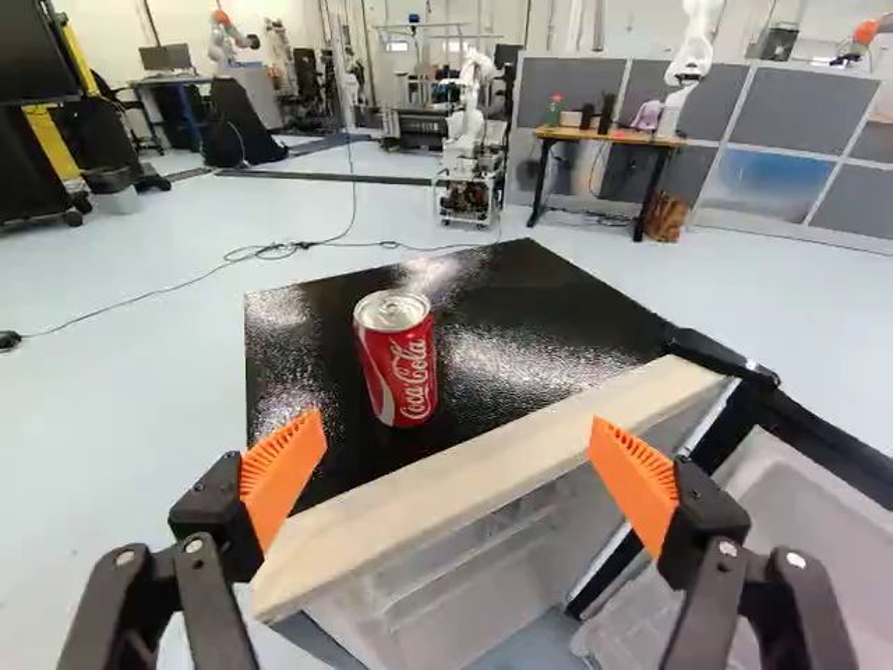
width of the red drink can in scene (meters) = 0.055
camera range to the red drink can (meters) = 0.235
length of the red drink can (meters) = 0.114
